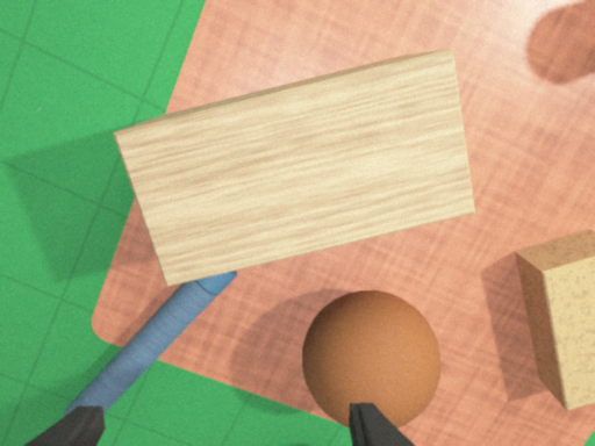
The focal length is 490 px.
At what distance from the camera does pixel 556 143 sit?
0.237 m

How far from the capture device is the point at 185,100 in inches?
8.84

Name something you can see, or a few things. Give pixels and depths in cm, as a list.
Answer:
- marker (151,340): 24.1 cm
- ball (371,357): 20.0 cm
- box (563,314): 23.2 cm
- block (301,166): 16.3 cm

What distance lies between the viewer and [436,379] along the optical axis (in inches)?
8.37

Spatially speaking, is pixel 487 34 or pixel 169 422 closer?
pixel 487 34

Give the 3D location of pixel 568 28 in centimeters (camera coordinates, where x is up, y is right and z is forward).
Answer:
(8.8, 12.2, 22.2)

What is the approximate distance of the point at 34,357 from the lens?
10.27 inches

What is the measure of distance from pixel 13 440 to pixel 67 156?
6.62 inches

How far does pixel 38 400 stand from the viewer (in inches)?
10.58

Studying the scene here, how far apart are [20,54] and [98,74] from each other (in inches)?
1.34

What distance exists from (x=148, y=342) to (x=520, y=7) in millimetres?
232

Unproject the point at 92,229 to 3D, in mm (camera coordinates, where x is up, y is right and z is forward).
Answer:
(-3, -101, 242)

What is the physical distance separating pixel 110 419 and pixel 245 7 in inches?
8.95

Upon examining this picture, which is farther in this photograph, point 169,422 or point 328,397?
point 169,422

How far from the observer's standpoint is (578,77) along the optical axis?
8.98 inches

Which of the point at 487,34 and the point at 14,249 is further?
the point at 14,249

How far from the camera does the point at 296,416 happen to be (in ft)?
0.912

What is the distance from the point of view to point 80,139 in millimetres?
229
